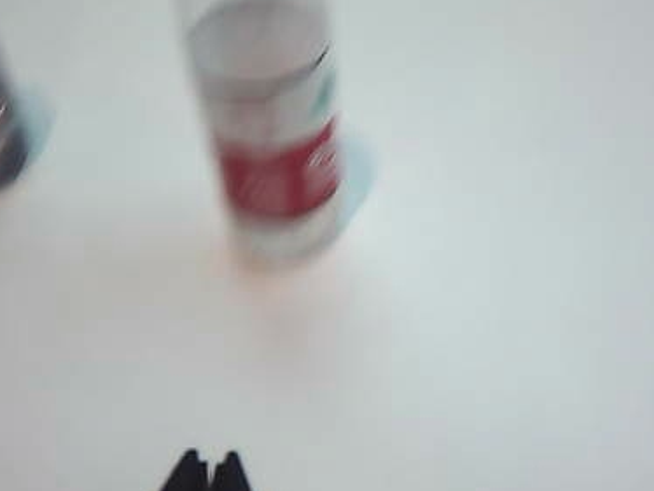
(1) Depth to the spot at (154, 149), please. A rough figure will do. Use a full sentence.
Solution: The scene depth at the spot at (154, 149) is 48 centimetres.
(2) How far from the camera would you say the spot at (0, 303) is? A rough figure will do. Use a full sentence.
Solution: From where the picture was taken, the spot at (0, 303) is about 43 centimetres away.
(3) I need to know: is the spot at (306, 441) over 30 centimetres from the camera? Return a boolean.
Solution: true
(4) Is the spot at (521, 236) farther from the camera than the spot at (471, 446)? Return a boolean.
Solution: true
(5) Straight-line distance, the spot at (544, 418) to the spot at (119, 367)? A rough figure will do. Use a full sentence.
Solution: The spot at (544, 418) and the spot at (119, 367) sit about 21 centimetres from each other.
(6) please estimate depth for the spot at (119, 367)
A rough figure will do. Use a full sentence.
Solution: The picture puts the spot at (119, 367) at a depth of 40 centimetres.
